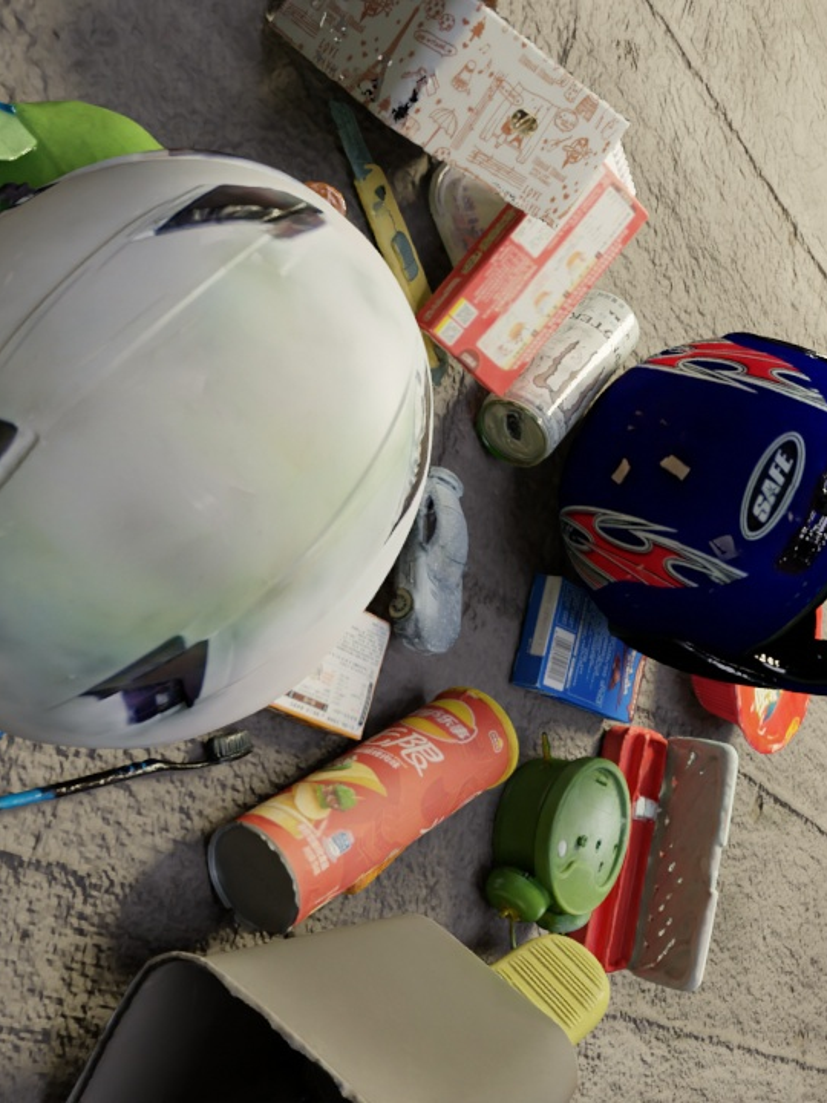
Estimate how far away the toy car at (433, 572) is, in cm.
89.0
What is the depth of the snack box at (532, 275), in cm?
88.8
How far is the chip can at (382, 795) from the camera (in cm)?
84.9
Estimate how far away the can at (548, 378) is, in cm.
98.7
